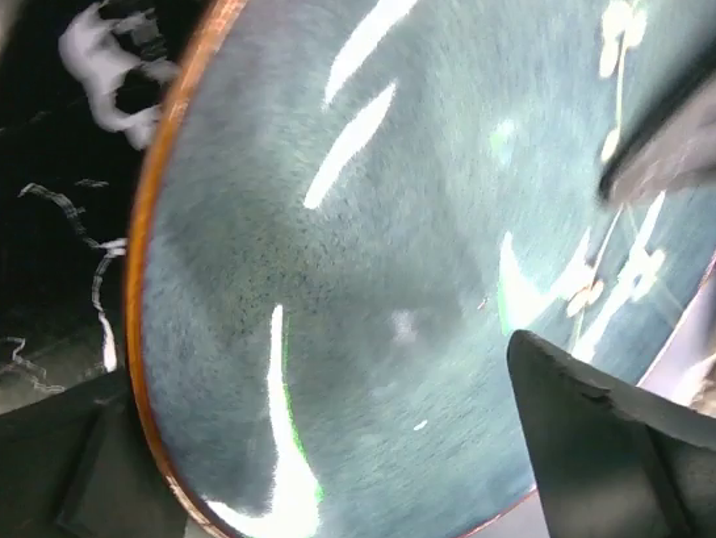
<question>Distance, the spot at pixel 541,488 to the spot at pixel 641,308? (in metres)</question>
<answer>0.12 metres</answer>
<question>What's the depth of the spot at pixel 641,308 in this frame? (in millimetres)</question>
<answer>204 millimetres</answer>
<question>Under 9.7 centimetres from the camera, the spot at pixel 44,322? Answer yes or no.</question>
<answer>no</answer>
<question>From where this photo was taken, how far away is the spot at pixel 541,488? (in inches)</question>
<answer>5 inches</answer>
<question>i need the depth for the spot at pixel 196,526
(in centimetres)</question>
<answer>20 centimetres</answer>
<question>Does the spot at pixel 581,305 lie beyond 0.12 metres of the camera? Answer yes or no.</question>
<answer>yes</answer>
